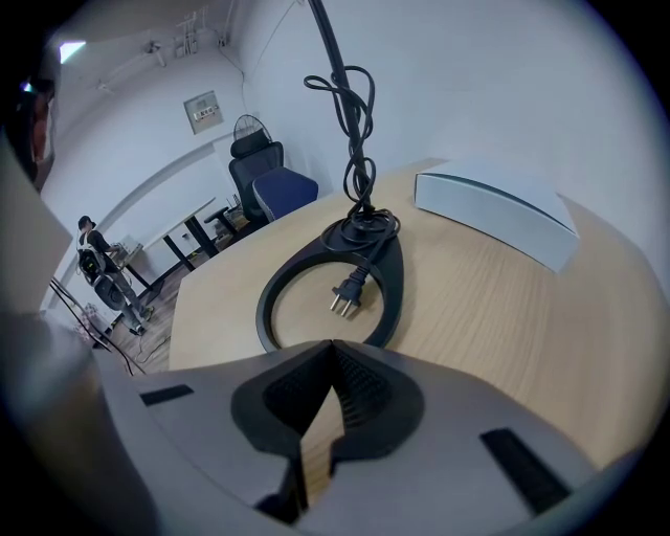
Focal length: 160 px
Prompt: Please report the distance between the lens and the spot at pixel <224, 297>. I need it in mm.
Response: 193 mm

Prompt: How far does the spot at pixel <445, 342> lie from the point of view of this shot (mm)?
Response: 102 mm

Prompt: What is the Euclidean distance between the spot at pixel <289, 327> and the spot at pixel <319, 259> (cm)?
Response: 8.7 cm

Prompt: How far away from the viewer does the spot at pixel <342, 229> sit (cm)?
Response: 20.1 cm

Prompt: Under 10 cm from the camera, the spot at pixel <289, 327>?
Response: no

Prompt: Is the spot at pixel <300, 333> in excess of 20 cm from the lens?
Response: no

